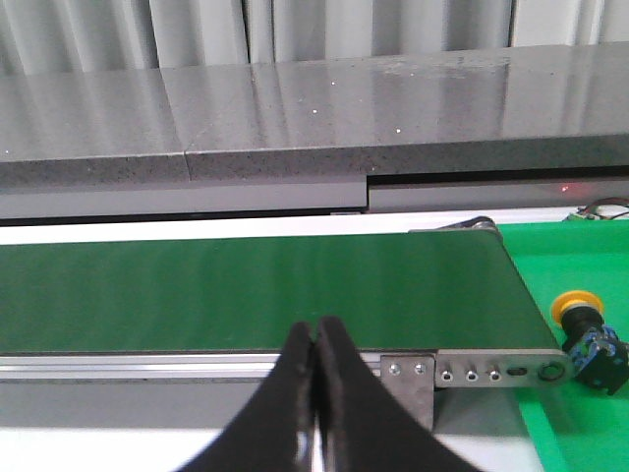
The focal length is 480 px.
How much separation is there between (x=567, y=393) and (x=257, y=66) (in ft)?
3.030

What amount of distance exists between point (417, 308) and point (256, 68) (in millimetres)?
844

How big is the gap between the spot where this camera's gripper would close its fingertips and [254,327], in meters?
0.219

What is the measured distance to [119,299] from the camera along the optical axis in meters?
0.369

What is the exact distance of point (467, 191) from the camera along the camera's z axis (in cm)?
59.1

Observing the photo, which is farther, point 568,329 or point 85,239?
point 85,239

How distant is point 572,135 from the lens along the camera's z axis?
1.759 ft

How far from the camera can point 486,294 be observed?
0.341m

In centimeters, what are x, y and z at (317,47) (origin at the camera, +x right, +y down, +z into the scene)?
(-0.1, -41.5, 112.4)

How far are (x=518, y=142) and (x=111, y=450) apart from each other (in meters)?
0.489

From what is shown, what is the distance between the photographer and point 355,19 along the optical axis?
1.067 meters

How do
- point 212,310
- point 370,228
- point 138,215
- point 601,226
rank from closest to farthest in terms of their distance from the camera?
point 212,310
point 601,226
point 370,228
point 138,215

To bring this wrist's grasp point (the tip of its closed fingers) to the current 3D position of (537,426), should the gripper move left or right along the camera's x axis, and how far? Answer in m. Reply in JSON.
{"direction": "right", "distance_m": 0.127}

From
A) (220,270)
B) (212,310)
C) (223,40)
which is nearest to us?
(212,310)

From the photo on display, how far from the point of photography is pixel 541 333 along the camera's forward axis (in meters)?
0.301

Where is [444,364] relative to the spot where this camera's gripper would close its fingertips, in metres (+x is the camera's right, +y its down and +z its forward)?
(0.076, 0.052, 0.177)

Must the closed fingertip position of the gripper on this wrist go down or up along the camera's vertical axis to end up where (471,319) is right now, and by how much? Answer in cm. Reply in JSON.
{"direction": "down", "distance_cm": 3.0}

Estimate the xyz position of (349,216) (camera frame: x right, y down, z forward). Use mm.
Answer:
(39, -11, 603)

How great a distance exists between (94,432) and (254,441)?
33.6 cm

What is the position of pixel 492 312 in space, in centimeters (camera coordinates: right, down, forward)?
(11.7, 5.8, 32.3)

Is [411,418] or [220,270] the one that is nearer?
[411,418]

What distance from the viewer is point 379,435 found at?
6.9 centimetres

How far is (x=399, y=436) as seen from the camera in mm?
68

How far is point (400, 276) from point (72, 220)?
48.4 centimetres

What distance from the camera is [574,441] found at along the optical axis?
1.004 feet

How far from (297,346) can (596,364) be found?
305mm

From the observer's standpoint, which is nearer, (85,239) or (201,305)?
(201,305)
